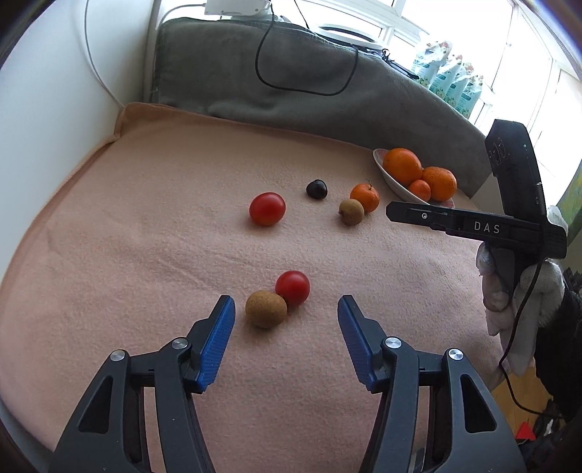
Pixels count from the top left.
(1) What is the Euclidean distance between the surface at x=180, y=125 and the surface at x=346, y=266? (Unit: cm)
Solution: I get 32.8 cm.
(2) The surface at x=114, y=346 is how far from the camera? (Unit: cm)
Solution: Roughly 9.7 cm from the viewpoint.
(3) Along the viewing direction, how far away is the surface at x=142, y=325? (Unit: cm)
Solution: Its depth is about 11.3 cm.
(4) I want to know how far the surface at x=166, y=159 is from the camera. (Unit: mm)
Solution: Estimated at 237 mm.
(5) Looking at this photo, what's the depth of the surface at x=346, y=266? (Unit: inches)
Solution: Its depth is about 7.6 in.
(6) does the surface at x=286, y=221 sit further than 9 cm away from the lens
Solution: Yes
